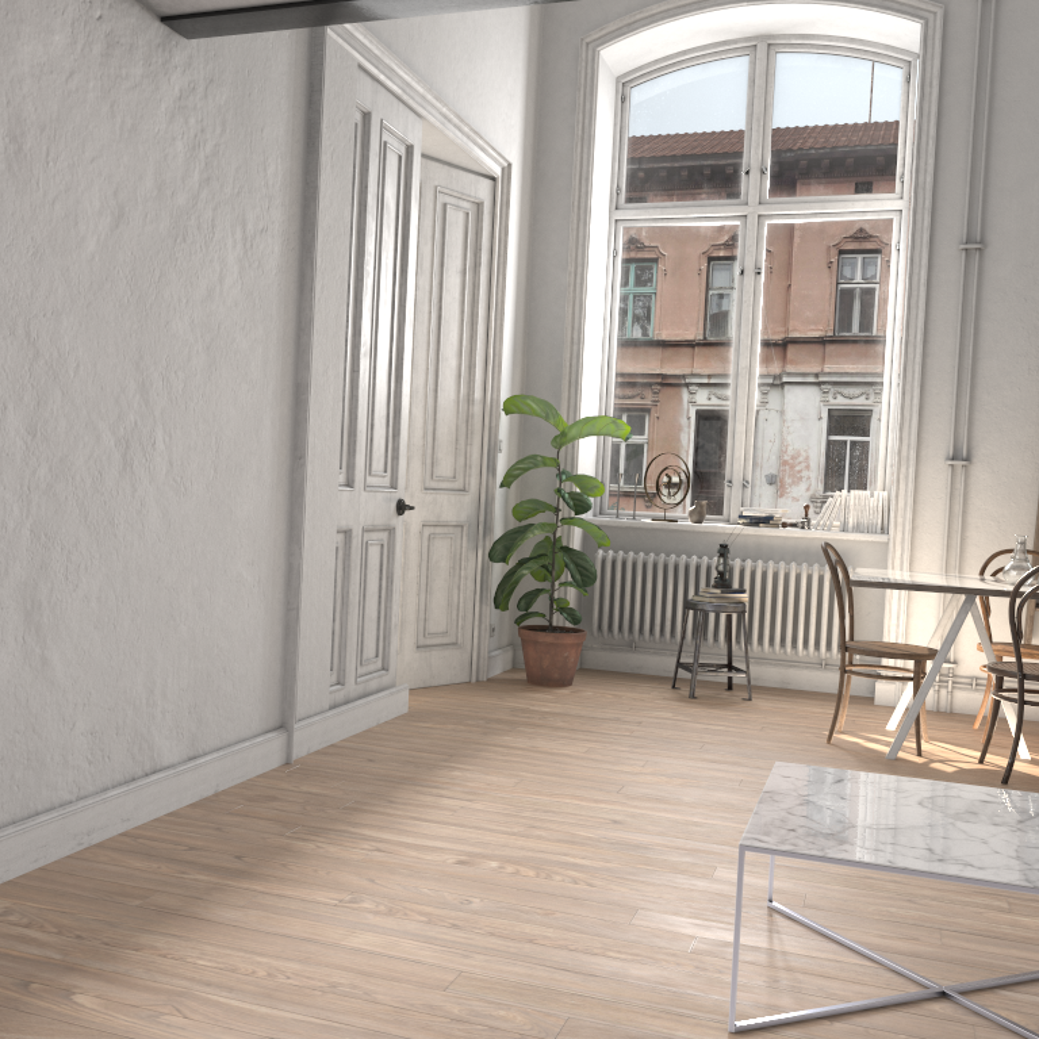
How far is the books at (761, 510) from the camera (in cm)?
720.4
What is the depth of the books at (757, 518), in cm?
720.5
